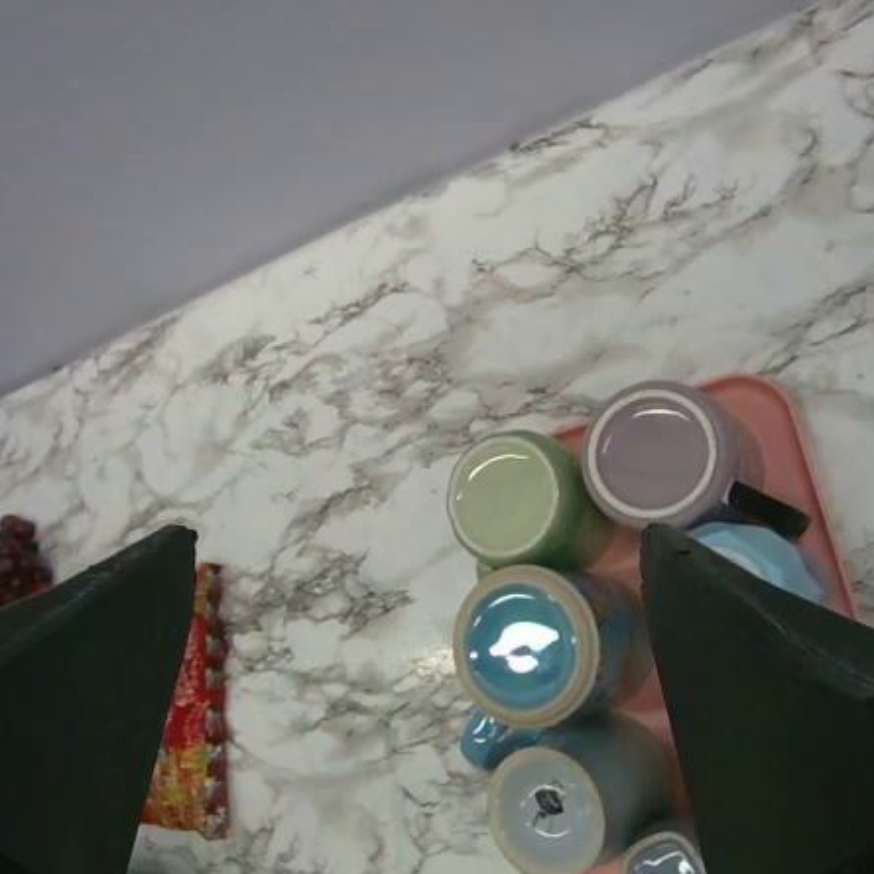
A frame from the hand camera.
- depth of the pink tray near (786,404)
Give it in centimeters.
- 46.0 centimeters.
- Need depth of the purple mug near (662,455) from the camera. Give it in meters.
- 0.413 meters.
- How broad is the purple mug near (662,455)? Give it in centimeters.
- 8.5 centimeters.
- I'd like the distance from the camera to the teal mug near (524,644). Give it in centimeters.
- 39.9 centimeters.
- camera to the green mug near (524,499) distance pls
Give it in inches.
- 17.5 inches.
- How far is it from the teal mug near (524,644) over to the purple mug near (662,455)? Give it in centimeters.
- 12.4 centimeters.
